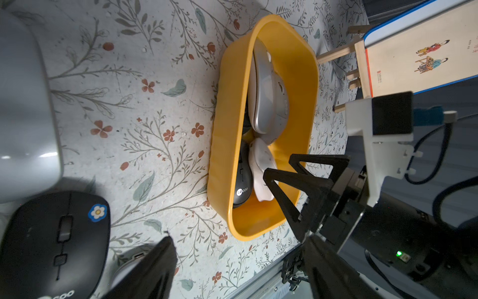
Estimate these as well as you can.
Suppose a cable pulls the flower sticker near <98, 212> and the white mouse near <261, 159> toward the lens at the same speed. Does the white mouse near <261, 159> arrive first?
No
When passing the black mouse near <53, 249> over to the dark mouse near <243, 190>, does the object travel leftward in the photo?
No
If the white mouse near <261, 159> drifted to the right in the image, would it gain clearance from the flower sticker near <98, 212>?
Yes
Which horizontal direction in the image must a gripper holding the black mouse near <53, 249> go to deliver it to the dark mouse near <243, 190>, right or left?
Right
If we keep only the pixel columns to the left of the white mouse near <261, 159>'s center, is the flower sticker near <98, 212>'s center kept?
Yes
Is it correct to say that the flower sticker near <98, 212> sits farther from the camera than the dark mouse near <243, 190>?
No
